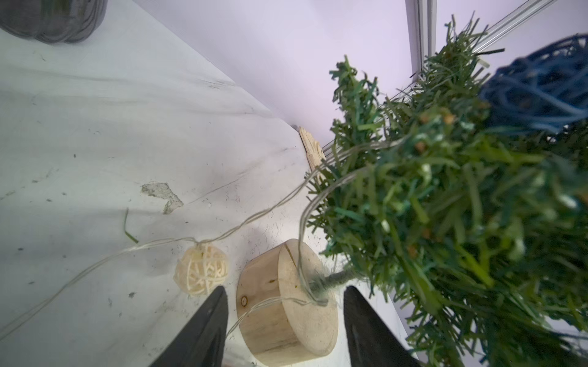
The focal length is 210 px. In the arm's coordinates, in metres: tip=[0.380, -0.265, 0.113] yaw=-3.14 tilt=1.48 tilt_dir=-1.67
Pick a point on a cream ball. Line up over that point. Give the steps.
Cream ball: at (201, 270)
Going straight down, the gripper lands at: (289, 297)
Error right in the picture ≈ -0.022 m
Error up in the picture ≈ 0.022 m
Picture right, in the arm's axes = (cos(yaw), sin(yaw)) = (cos(-3.14), sin(-3.14)) = (-1.000, -0.002)
Picture up, in the arm's axes = (-sin(yaw), cos(yaw)) = (0.002, -1.000)
Move = error right × picture right + error up × picture up = -0.022 × (-1.000, -0.002) + 0.022 × (0.002, -1.000) = (0.022, -0.022) m
Goal = tip + move = (0.380, -0.265) + (0.022, -0.022) = (0.402, -0.287) m
Distance to move = √(0.022² + (-0.022)²) = 0.031 m
Lined up to begin with (within 0.02 m)? 0.031 ≥ 0.02, so no
